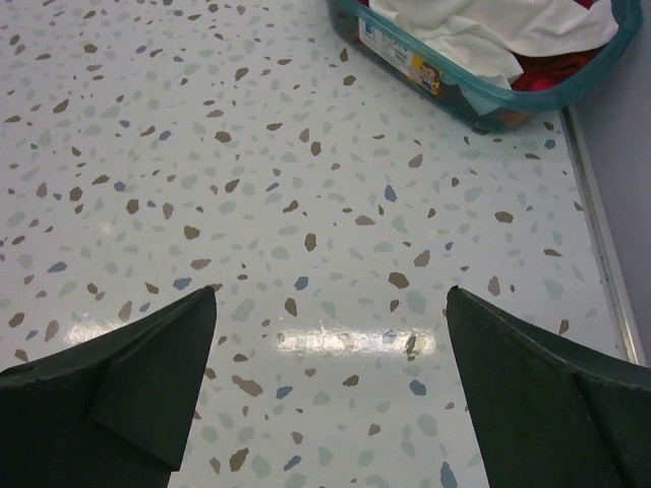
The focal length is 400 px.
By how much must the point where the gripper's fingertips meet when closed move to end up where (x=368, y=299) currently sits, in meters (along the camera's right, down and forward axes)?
(0.036, 0.030, 0.243)

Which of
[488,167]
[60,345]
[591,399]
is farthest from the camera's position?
[488,167]

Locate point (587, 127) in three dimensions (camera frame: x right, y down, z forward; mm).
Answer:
(311, -150, 484)

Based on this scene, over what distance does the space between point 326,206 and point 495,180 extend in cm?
19.1

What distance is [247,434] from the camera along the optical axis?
0.346 meters

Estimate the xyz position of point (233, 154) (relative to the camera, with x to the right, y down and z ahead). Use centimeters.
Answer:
(-11.6, -11.2, 46.4)

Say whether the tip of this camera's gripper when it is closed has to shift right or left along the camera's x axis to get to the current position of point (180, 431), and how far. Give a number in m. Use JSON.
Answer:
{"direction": "left", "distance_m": 0.043}

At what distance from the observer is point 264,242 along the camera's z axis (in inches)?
16.49

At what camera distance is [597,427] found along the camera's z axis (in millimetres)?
65

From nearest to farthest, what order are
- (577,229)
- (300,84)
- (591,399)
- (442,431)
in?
(591,399) → (442,431) → (577,229) → (300,84)

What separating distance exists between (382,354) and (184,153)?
12.57 inches

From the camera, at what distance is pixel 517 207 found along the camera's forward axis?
429 mm

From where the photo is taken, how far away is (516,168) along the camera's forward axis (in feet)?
1.472

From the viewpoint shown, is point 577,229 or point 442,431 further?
point 577,229

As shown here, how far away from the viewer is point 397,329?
0.380 m

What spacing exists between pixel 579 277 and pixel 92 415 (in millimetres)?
435

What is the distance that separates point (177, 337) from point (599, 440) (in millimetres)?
101

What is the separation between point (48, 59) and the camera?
0.533 metres

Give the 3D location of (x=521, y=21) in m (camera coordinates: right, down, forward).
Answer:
(0.182, -0.222, 0.384)

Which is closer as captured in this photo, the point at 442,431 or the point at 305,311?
the point at 442,431

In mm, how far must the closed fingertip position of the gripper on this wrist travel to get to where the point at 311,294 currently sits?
248

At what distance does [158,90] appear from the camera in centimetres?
50.6

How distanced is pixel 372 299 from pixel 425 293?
5.3 cm

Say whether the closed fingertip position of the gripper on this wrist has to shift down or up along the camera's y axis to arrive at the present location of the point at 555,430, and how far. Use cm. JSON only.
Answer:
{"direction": "down", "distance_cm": 1.8}

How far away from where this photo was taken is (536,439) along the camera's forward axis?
3.35 inches

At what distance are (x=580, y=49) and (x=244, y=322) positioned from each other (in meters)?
0.434

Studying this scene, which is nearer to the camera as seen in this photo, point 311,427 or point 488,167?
point 311,427
